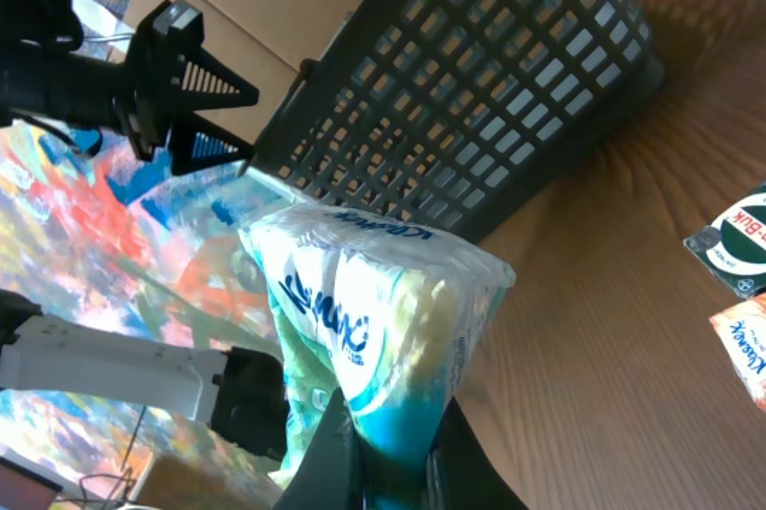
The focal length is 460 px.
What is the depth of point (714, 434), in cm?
23.8
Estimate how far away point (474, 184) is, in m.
0.506
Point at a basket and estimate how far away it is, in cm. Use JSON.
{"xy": [460, 97], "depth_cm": 44.2}
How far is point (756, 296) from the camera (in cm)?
23.0
